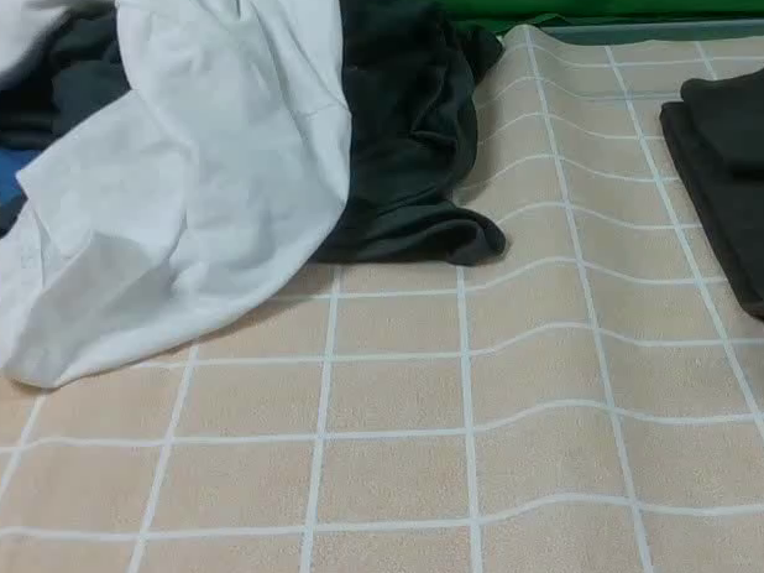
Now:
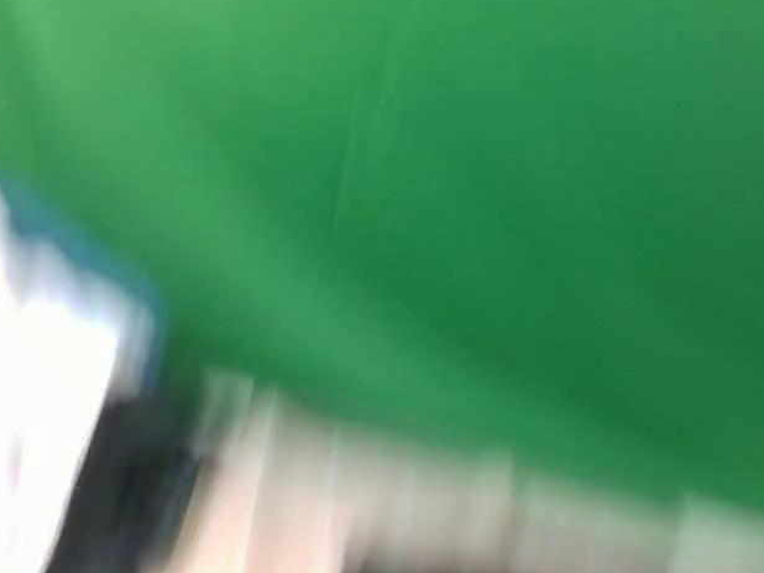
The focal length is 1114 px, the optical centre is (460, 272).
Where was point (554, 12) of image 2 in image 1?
out of view
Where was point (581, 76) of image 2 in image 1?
out of view
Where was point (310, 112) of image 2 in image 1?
out of view
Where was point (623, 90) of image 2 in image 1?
out of view
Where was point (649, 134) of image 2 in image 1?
out of view
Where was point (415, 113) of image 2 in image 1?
out of view
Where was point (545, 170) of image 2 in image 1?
out of view
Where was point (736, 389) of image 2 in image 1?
out of view
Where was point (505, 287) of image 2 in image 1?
out of view
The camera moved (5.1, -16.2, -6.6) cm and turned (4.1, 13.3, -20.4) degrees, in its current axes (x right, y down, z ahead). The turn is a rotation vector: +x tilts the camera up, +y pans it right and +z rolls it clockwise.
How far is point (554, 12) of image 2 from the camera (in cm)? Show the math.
In image 1: out of view, so can't triangulate
Estimated depth: about 56.9 cm
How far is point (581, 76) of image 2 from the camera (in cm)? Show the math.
In image 1: out of view, so can't triangulate
Estimated depth: about 58.6 cm
